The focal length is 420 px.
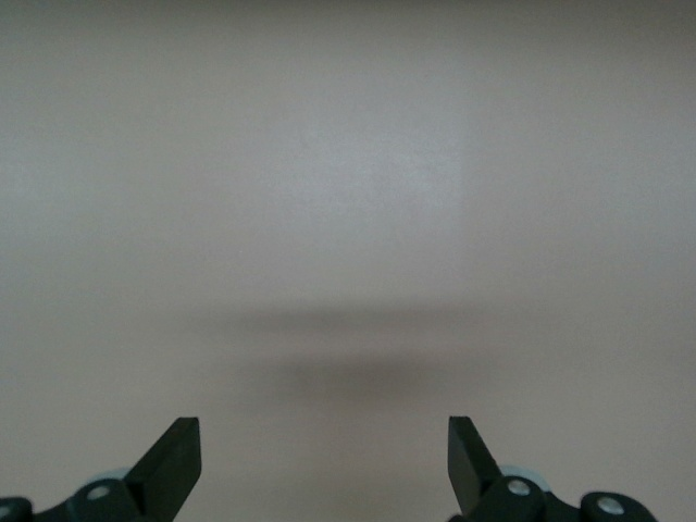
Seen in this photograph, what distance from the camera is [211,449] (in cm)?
54.3

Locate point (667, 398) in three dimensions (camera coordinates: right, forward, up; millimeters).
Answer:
(395, 523, -166)

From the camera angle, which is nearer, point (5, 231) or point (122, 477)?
point (122, 477)

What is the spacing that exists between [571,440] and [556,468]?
40 mm

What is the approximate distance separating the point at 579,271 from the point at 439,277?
0.559 ft

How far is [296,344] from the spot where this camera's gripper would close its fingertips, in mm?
371

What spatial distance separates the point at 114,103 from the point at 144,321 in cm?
27.0

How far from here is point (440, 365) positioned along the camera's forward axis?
52.7 cm

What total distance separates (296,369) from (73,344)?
28.9cm

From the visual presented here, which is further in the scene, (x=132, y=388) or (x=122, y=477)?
(x=132, y=388)

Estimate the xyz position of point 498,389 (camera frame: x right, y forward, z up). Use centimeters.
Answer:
(18.5, 52.7, -15.6)

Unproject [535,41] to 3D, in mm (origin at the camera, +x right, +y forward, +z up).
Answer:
(217, 491, 263)

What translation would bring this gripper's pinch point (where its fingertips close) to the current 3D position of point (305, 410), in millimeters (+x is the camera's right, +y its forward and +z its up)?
(-49, 371, -122)

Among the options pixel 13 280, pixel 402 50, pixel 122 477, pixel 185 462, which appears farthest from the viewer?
pixel 13 280

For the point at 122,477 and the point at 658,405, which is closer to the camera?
the point at 122,477

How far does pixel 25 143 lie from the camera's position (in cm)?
51.6

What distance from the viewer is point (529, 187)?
1.659 feet

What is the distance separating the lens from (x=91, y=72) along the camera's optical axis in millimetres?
507

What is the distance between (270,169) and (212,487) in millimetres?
418

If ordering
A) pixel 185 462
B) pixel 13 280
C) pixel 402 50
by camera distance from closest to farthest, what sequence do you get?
pixel 185 462
pixel 402 50
pixel 13 280

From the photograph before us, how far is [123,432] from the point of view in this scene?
544mm

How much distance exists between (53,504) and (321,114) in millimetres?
612

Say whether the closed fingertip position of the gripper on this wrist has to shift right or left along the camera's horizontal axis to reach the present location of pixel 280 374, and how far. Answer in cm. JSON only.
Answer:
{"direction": "left", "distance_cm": 8.0}

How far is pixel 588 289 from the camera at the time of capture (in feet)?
1.687

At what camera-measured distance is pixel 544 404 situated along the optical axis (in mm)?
527

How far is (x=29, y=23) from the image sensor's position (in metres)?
0.504

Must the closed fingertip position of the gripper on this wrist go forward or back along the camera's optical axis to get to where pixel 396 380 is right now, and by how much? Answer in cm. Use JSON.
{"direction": "forward", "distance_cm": 36.5}
